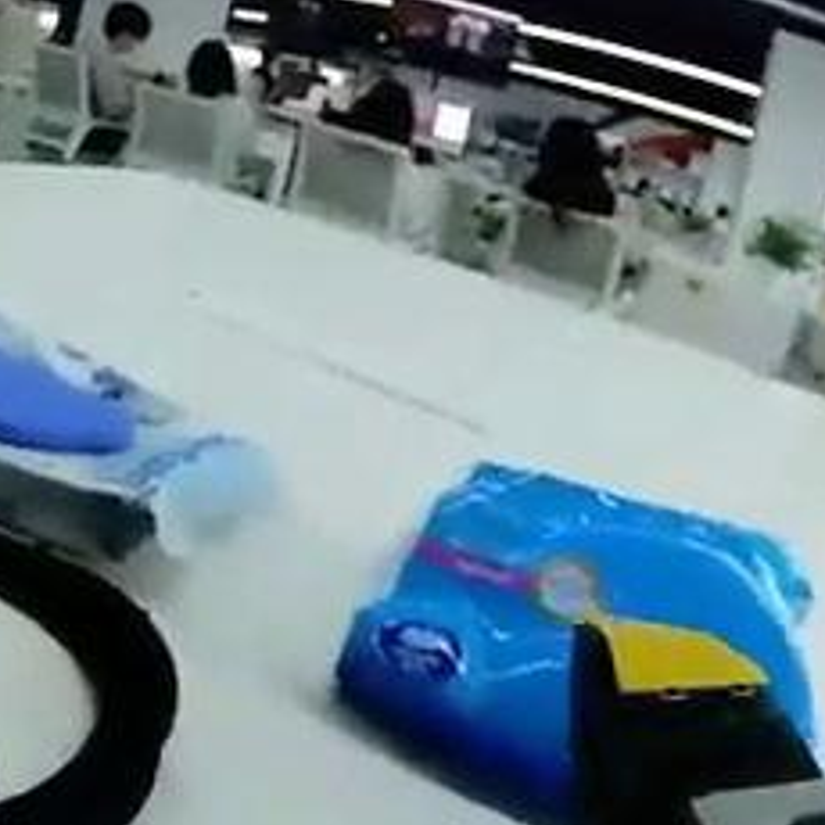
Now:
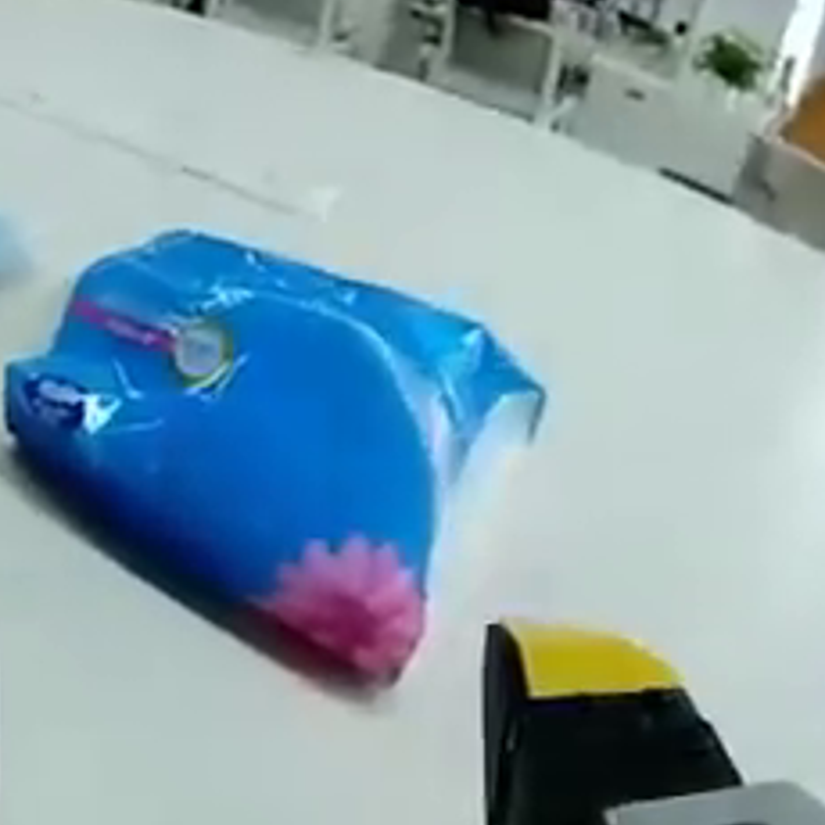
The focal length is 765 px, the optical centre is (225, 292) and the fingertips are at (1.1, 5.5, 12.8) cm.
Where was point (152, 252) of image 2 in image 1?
[500, 492]
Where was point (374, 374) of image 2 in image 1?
[742, 599]
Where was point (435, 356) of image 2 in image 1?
[766, 576]
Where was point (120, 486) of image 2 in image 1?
[505, 732]
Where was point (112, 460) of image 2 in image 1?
[495, 706]
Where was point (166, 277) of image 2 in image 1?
[518, 517]
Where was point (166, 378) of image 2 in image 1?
[533, 617]
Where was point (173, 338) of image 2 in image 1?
[535, 577]
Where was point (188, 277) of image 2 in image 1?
[540, 517]
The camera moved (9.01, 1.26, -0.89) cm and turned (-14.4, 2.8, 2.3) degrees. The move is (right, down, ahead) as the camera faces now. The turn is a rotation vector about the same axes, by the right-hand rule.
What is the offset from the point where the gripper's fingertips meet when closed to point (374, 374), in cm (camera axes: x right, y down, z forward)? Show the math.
In image 1: (742, 599)
Lens distortion: too large to triangulate
Depth by eye ~ 17.9 cm
Right of the camera = (x - centre x) * depth / focal length = (374 - 225) * 17.9 / 765 = 3.5 cm
Down from the camera = (y - centre y) * depth / focal length = (374 - 292) * 17.9 / 765 = 1.9 cm
Offset = (right, down, depth) - fingertips = (3.5, 1.9, 17.9) - (1.1, 5.5, 12.8) = (2.4, -3.6, 5.1) cm
Between the fingers? no
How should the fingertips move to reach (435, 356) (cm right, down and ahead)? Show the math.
In image 1: (766, 576)
Lens distortion: too large to triangulate
Depth by eye ~ 18.7 cm
Right of the camera ~ 5.3 cm
Down from the camera ~ 1.6 cm
Offset = (right, down, depth) - fingertips = (5.3, 1.6, 18.7) - (1.1, 5.5, 12.8) = (4.2, -3.9, 5.9) cm
Between the fingers? no
